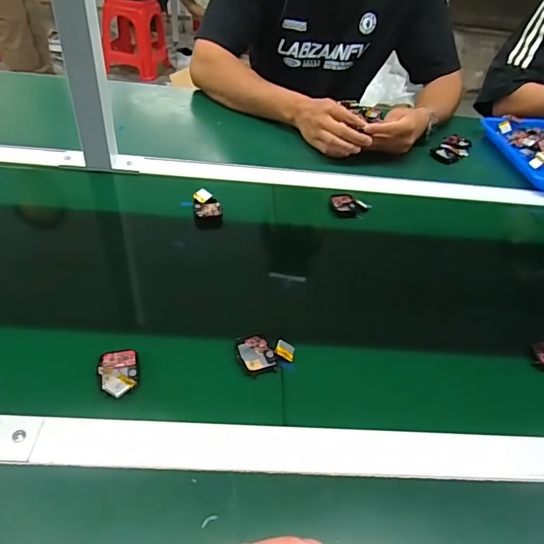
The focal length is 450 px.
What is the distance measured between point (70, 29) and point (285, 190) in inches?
13.57

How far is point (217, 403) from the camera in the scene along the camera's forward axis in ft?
1.37

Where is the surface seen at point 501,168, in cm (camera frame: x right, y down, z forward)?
(41.8, -18.9, 82.4)

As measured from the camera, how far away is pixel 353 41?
3.109ft

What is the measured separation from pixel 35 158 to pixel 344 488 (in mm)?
614

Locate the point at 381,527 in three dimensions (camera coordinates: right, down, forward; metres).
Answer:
(0.087, 0.203, 0.359)

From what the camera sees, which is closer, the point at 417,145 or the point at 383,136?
the point at 383,136

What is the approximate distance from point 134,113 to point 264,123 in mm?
238

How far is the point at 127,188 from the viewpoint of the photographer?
71.2 centimetres

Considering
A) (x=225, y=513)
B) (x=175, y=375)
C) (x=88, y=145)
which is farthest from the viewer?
(x=88, y=145)

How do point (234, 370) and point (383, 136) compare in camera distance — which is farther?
point (383, 136)

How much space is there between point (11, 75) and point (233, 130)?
0.46 meters

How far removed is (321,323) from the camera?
1161 millimetres

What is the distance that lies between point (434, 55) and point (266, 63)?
1.197 ft

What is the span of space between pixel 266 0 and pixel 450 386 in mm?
801

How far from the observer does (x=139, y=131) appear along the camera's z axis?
787 mm

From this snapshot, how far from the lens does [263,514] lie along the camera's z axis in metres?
0.35

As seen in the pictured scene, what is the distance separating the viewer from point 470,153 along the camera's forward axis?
32.80 inches

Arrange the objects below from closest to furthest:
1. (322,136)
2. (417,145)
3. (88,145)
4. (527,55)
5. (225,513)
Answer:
(225,513), (88,145), (322,136), (417,145), (527,55)

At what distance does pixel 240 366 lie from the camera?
44.8 centimetres

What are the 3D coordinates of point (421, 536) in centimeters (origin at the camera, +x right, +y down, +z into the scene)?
(11.8, 20.9, 35.7)

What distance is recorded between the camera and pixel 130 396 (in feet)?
1.36

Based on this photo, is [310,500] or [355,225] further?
[355,225]
